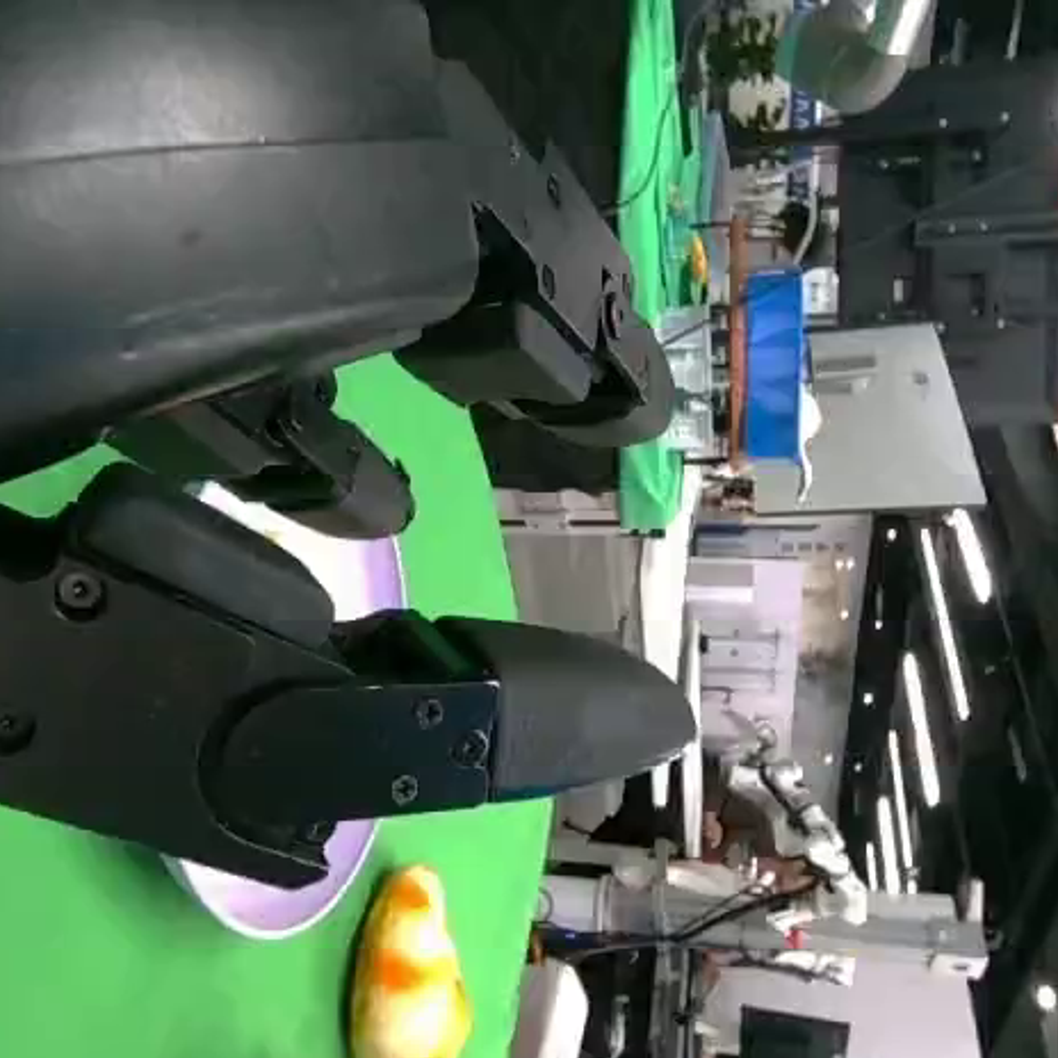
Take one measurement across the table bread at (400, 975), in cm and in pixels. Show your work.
Physical size ≈ 5.6 cm
Endpoints: (352, 975), (464, 975)
Apparent size = 464 - 352 = 112 px
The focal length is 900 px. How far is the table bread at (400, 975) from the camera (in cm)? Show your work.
Distance = focal length × physical size / apparent size = 900 × 5.6 / 112 = 45.0 cm
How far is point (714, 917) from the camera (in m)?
2.38
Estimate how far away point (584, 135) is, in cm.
88.6
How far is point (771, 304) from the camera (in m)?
1.14
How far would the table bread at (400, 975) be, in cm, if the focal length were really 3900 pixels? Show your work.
Distance = focal length × physical size / apparent size = 3900 × 5.6 / 112 = 195.0 cm
